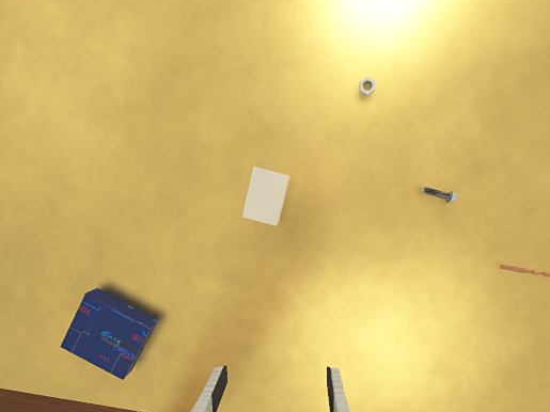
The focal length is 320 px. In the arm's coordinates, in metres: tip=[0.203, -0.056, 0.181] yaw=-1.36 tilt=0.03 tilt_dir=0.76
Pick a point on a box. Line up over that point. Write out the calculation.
Box: at (108, 333)
Where the gripper would land: (297, 256)
Gap right in the picture ≈ -0.239 m
Gap up in the picture ≈ -0.097 m
Picture right, in the arm's axes = (cos(yaw), sin(yaw)) = (cos(-1.36), sin(-1.36)) = (0.209, -0.978)
Picture up, in the arm's axes = (-sin(yaw), cos(yaw)) = (0.978, 0.209)
Move = gap right * picture right + gap up * picture up = -0.239 * (0.209, -0.978) + (-0.097) * (0.978, 0.209) = (-0.145, 0.213) m
Target = tip + move = (0.203, -0.056) + (-0.145, 0.213) = (0.058, 0.157) m
Length of the move = sqrt((-0.145)^2 + 0.213^2) = 0.258 m
Lined up before moving (within 0.02 m)? 0.258 >= 0.02, so no
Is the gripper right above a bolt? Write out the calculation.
Bolt: at (438, 193)
Where the gripper would land: (297, 256)
Gap right in the picture ≈ 0.165 m
Gap up in the picture ≈ 0.078 m
Picture right, in the arm's axes = (cos(yaw), sin(yaw)) = (cos(-1.36), sin(-1.36)) = (0.209, -0.978)
Picture up, in the arm's axes = (-sin(yaw), cos(yaw)) = (0.978, 0.209)
Move = gap right * picture right + gap up * picture up = 0.165 * (0.209, -0.978) + 0.078 * (0.978, 0.209) = (0.111, -0.145) m
Target = tip + move = (0.203, -0.056) + (0.111, -0.145) = (0.314, -0.201) m
Length of the move = sqrt(0.111^2 + (-0.145)^2) = 0.183 m
Lined up (within 0.02 m)? 0.183 >= 0.02, so no
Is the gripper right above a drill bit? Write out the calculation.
Drill bit: at (525, 270)
Where the gripper would land: (297, 256)
Gap right in the picture ≈ 0.280 m
Gap up in the picture ≈ -0.015 m
Picture right, in the arm's axes = (cos(yaw), sin(yaw)) = (cos(-1.36), sin(-1.36)) = (0.209, -0.978)
Picture up, in the arm's axes = (-sin(yaw), cos(yaw)) = (0.978, 0.209)
Move = gap right * picture right + gap up * picture up = 0.280 * (0.209, -0.978) + (-0.015) * (0.978, 0.209) = (0.044, -0.277) m
Target = tip + move = (0.203, -0.056) + (0.044, -0.277) = (0.247, -0.333) m
Length of the move = sqrt(0.044^2 + (-0.277)^2) = 0.280 m
Lined up (within 0.02 m)? 0.280 >= 0.02, so no
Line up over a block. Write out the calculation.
Block: at (266, 195)
Where the gripper would land: (297, 256)
Gap right in the picture ≈ -0.034 m
Gap up in the picture ≈ 0.076 m
Picture right, in the arm's axes = (cos(yaw), sin(yaw)) = (cos(-1.36), sin(-1.36)) = (0.209, -0.978)
Picture up, in the arm's axes = (-sin(yaw), cos(yaw)) = (0.978, 0.209)
Move = gap right * picture right + gap up * picture up = -0.034 * (0.209, -0.978) + 0.076 * (0.978, 0.209) = (0.067, 0.049) m
Target = tip + move = (0.203, -0.056) + (0.067, 0.049) = (0.270, -0.007) m
Length of the move = sqrt(0.067^2 + 0.049^2) = 0.083 m
Lined up before moving (within 0.02 m)? 0.083 >= 0.02, so no
